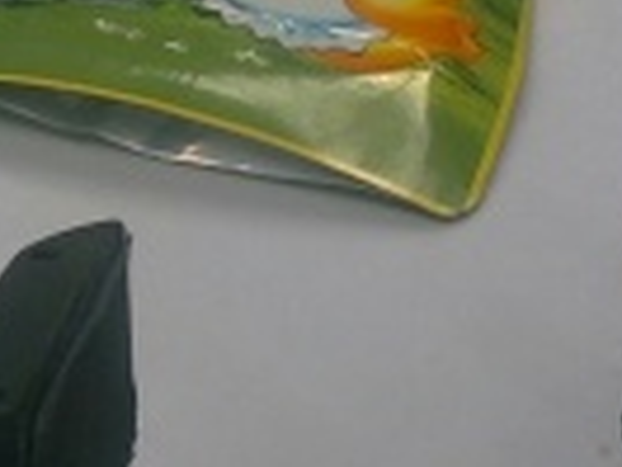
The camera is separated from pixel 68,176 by 21.4cm.
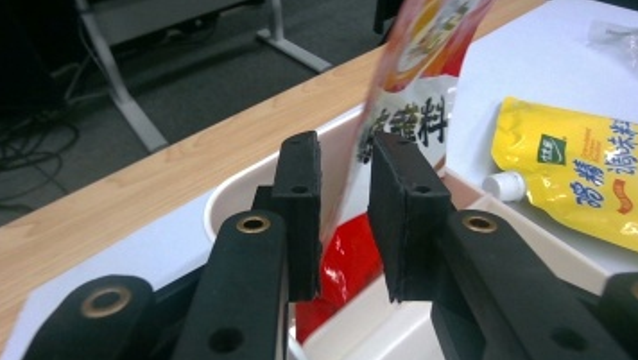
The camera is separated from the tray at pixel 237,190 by 17.0cm.
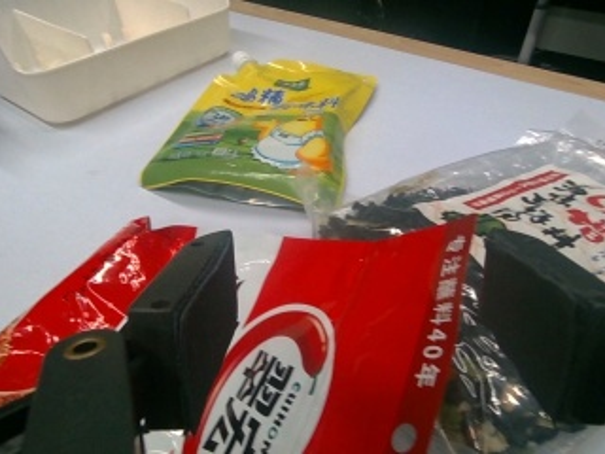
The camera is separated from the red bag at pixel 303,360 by 15.4cm.
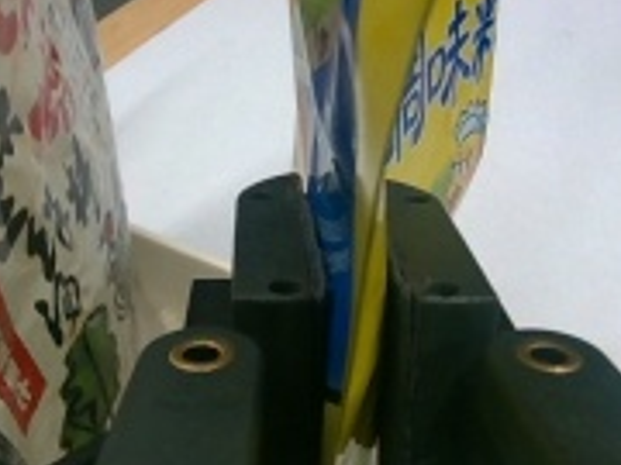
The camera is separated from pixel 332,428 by 8.5cm.
